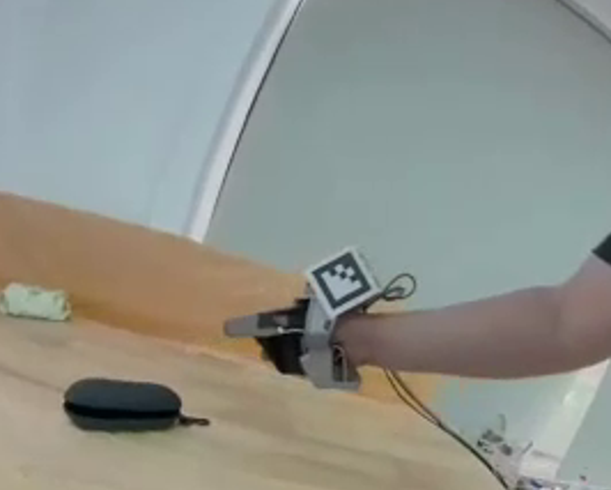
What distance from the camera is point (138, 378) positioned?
60.5 cm

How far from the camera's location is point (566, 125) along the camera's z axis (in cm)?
122.1

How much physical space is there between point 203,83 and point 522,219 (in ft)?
3.730

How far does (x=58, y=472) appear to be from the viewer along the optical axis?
0.293 metres

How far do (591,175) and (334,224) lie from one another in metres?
1.089

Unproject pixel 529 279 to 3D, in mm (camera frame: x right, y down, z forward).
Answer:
(843, 83, 1175)

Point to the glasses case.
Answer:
(122, 403)

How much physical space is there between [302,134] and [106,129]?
0.576 meters

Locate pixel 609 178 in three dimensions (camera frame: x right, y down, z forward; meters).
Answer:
(1.248, -0.386, 1.218)

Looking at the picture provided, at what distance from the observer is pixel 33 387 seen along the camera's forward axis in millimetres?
451

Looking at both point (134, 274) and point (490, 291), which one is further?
point (490, 291)

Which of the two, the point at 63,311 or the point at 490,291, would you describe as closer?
the point at 63,311

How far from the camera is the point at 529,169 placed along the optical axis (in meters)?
1.201

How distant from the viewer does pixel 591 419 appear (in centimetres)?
115.1

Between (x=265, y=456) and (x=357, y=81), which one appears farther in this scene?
(x=357, y=81)

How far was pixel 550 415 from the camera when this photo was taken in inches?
45.78

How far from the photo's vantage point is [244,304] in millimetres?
930

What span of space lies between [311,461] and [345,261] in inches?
12.97
